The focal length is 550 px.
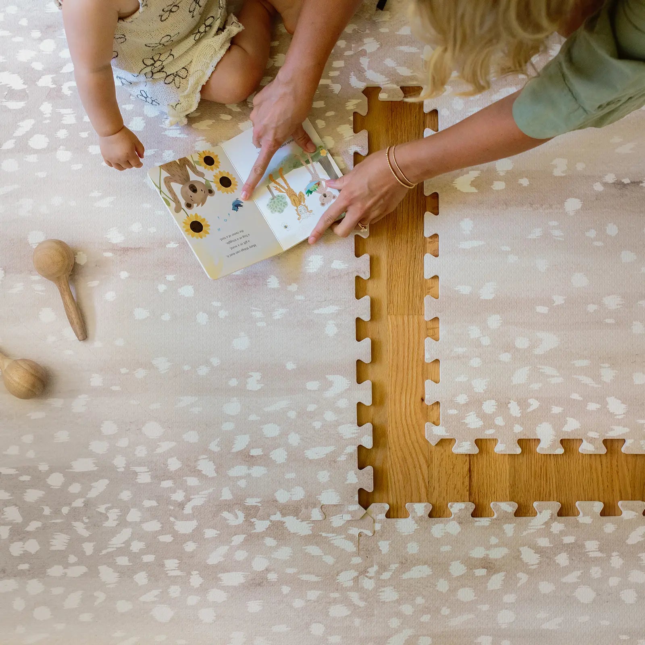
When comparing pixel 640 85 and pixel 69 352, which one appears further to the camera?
pixel 69 352

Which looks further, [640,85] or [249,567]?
[249,567]

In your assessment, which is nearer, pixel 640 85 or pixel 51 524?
pixel 640 85

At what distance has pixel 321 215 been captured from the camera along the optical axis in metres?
0.94

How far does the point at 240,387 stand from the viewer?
3.08ft

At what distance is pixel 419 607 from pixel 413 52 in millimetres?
962

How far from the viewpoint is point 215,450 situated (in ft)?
3.06

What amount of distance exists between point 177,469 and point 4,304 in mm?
411

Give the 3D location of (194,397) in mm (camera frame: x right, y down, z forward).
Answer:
(-219, 128, 936)

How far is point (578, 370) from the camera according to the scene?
94 centimetres

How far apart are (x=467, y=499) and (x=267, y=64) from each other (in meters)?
0.84

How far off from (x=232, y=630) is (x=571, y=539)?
23.4 inches

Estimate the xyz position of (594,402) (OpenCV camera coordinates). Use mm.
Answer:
(468, 138, 939)

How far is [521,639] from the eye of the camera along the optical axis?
922 mm

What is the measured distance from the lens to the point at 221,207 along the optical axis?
93 cm

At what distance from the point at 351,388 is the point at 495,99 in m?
0.57

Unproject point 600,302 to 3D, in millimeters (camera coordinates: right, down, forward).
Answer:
(481, -34, 944)

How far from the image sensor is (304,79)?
85 centimetres

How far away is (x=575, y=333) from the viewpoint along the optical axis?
3.09 ft

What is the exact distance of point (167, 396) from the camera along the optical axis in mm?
936

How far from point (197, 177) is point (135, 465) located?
0.50 meters
